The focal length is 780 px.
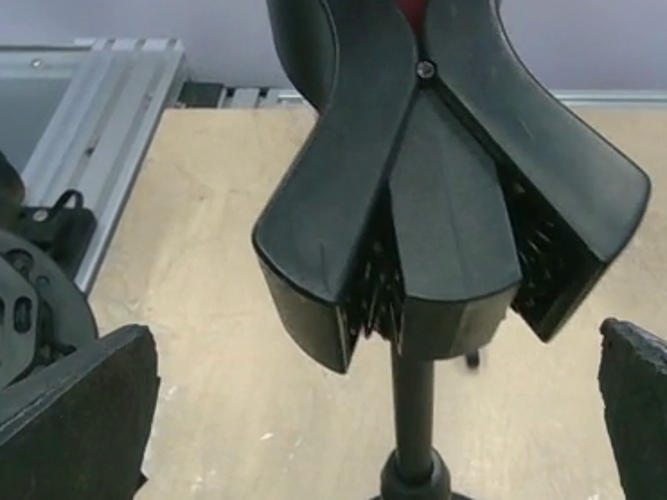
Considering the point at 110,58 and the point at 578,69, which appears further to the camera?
the point at 110,58

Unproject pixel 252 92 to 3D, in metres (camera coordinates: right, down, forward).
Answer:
(-0.070, -0.138, 0.690)

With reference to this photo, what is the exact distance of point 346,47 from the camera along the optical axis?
0.364 feet

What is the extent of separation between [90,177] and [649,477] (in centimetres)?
55.6

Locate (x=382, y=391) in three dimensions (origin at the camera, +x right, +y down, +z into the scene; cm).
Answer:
(2.9, 8.4, 46.4)

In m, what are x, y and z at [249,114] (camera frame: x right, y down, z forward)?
(-0.068, -0.111, 0.642)

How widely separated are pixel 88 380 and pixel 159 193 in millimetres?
488

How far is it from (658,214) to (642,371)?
444 millimetres

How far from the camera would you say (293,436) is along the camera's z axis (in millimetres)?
454

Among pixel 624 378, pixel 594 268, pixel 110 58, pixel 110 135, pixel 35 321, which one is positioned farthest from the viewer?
pixel 110 58

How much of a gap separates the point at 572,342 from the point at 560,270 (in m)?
0.380

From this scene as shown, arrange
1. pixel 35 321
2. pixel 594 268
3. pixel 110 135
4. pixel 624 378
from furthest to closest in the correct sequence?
pixel 110 135 → pixel 35 321 → pixel 624 378 → pixel 594 268

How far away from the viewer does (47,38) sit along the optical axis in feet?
2.367

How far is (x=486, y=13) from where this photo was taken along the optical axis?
0.110 meters

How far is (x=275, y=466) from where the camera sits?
44.3cm

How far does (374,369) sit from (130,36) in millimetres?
404

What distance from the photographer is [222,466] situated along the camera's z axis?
44.8 centimetres

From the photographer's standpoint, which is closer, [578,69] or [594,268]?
[594,268]

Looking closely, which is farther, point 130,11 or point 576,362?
point 130,11

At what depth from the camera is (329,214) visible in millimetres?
103

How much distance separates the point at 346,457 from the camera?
441 millimetres

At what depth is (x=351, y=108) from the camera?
4.24 inches

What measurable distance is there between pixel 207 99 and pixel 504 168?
0.609m
